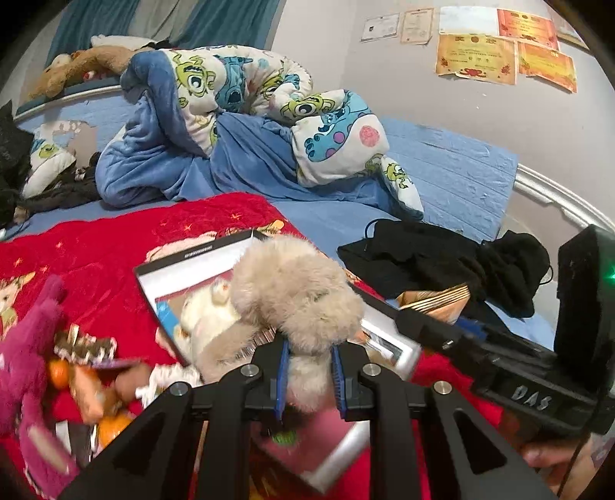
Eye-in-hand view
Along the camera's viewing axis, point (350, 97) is 72.8 cm out.
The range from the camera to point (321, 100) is 74.2 cm.
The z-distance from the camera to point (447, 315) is 14.5 cm.
